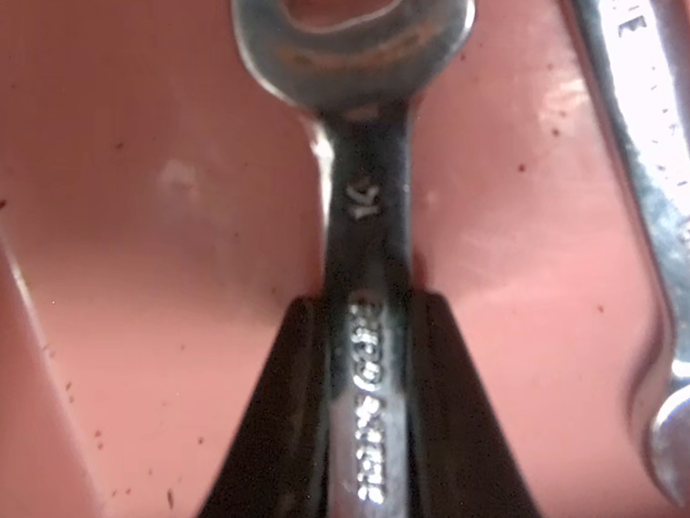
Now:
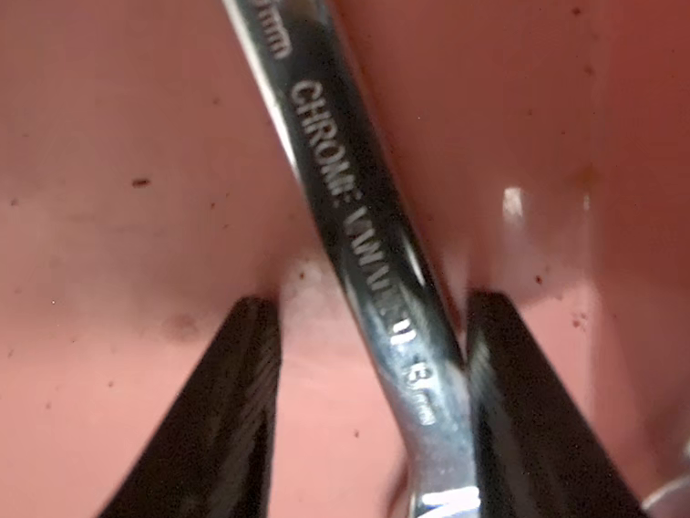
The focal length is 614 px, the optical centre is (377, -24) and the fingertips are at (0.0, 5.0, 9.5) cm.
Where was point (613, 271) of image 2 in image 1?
out of view
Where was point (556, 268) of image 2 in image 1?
out of view
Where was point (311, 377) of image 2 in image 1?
[555, 246]
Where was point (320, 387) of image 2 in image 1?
[564, 257]
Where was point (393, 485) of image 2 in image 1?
[640, 361]
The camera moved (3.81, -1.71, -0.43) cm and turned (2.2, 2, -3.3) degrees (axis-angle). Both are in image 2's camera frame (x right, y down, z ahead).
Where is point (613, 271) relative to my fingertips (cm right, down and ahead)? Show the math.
Match in image 1: out of view, so can't triangulate
Depth by eye ~ 9.4 cm
Right of the camera ~ 3.6 cm
Down from the camera ~ 4.2 cm
Offset = (right, down, depth) - fingertips = (3.6, 4.2, 9.4) - (0.0, 5.0, 9.5) = (3.6, -0.8, -0.1) cm
Is that point where the fingertips would close? maybe
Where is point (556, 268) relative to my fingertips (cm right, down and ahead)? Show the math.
Match in image 1: out of view, so can't triangulate
Depth by eye ~ 9.5 cm
Right of the camera ~ 2.8 cm
Down from the camera ~ 4.2 cm
Offset = (right, down, depth) - fingertips = (2.8, 4.2, 9.5) - (0.0, 5.0, 9.5) = (2.8, -0.8, 0.0) cm
Is that point where the fingertips would close? maybe
